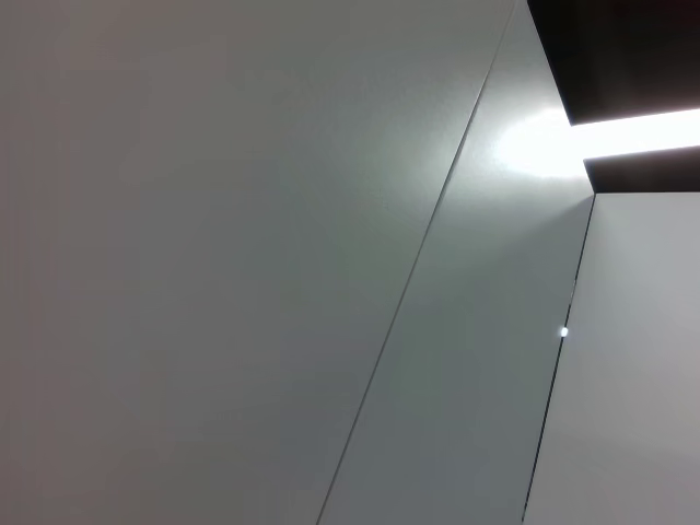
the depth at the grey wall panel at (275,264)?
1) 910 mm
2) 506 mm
2
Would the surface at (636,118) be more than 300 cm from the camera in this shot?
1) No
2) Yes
1
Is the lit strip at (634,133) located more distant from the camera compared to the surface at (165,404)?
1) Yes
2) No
1
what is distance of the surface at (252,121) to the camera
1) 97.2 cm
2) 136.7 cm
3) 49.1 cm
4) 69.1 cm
3
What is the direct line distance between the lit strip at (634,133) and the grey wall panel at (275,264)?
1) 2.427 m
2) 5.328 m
1
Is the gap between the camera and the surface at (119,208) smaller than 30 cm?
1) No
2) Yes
1
